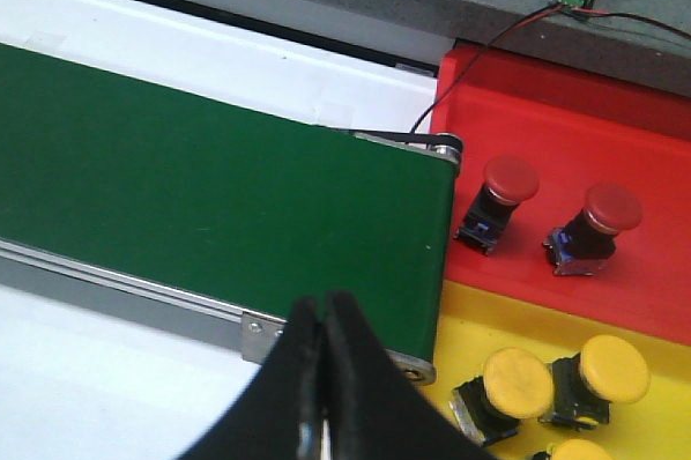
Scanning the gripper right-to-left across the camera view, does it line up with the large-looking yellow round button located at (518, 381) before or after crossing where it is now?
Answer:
before
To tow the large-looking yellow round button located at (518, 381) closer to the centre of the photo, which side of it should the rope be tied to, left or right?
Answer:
left
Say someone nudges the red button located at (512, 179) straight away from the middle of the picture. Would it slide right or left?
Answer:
right
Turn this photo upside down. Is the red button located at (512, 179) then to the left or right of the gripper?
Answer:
left
